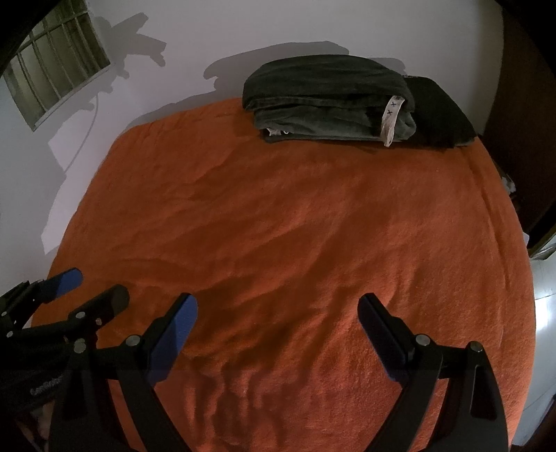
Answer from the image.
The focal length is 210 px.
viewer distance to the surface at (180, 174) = 47.7cm
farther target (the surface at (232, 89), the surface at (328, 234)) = the surface at (232, 89)
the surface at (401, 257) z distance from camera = 27.5cm
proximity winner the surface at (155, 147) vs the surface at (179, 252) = the surface at (179, 252)
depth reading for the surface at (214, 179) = 44.0cm
